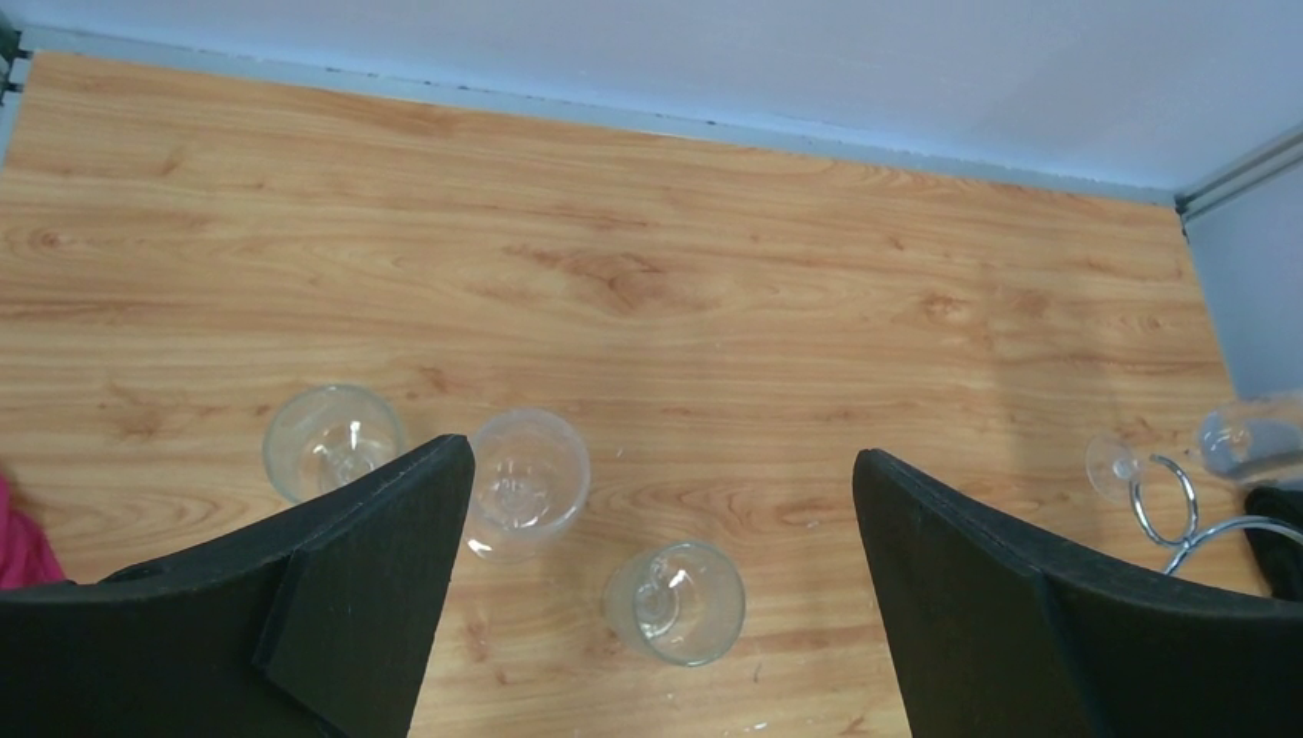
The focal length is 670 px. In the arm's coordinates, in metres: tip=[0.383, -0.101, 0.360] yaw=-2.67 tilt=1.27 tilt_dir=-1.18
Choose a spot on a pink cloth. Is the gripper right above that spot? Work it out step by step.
Pink cloth: pixel (29, 554)
Where the gripper would land: (533, 581)
Error right in the picture: about -0.289 m
Error up in the picture: about -0.001 m
Picture right, in the arm's axes = (cos(yaw), sin(yaw)) = (cos(-2.67), sin(-2.67)) = (-0.891, -0.454)
Picture up, in the arm's axes = (-sin(yaw), cos(yaw)) = (0.454, -0.891)
Move = error right * picture right + error up * picture up = -0.289 * (-0.891, -0.454) + (-0.001) * (0.454, -0.891) = (0.257, 0.132) m
New position = tip + move = (0.383, -0.101) + (0.257, 0.132) = (0.640, 0.031) m
Distance to move = sqrt(0.257^2 + 0.132^2) = 0.289 m
Lined up (within 0.02 m)? 0.289 >= 0.02, so no
